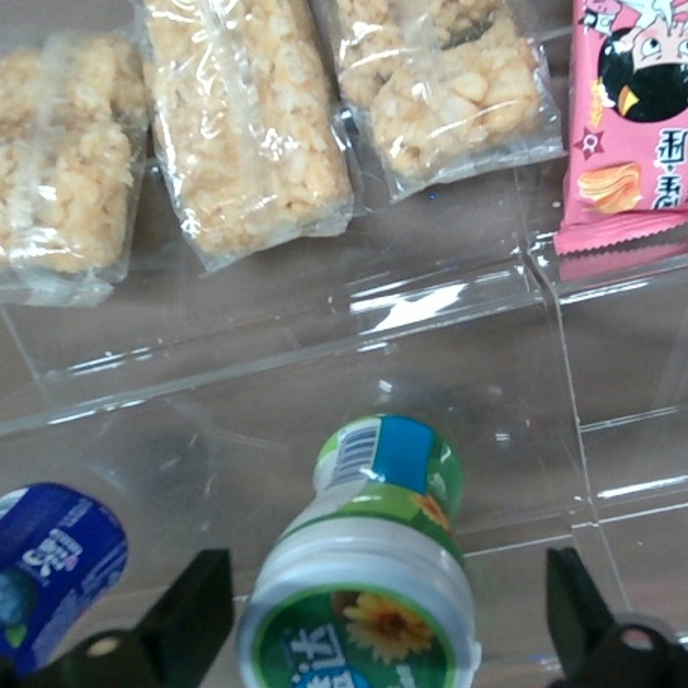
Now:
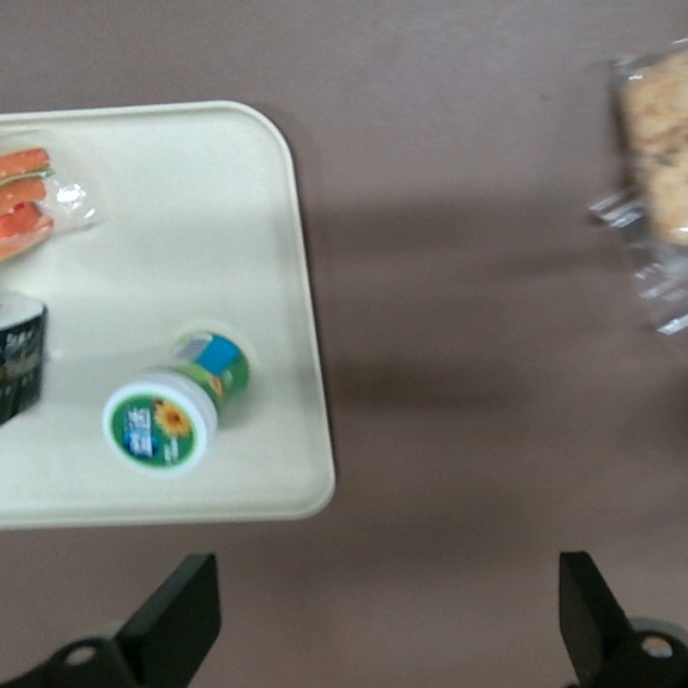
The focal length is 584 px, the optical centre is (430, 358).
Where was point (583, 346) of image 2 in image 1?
out of view
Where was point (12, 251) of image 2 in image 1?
out of view
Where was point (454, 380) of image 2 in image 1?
out of view
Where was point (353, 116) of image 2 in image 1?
out of view
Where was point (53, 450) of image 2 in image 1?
out of view
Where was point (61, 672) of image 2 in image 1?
on the gripper
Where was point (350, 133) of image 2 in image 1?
out of view
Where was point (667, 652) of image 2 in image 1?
on the gripper
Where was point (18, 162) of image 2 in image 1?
out of view
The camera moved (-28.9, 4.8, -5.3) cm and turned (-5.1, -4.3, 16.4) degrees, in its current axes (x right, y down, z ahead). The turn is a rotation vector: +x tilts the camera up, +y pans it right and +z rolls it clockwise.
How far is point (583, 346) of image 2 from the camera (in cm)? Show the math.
In image 1: out of view, so can't triangulate
Depth by eye ≈ 36.5 cm
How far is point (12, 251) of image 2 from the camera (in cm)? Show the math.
In image 1: out of view, so can't triangulate
Depth by eye ≈ 31.6 cm
